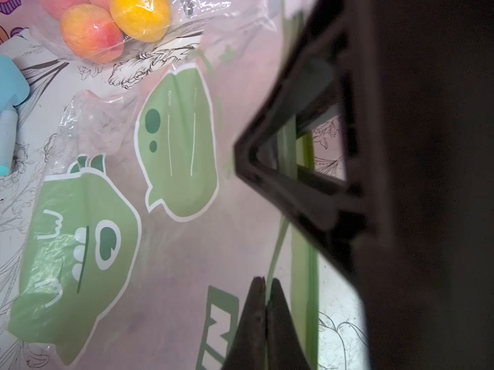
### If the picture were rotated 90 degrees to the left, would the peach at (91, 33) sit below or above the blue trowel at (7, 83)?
above

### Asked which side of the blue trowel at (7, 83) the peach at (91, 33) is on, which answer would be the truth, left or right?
right

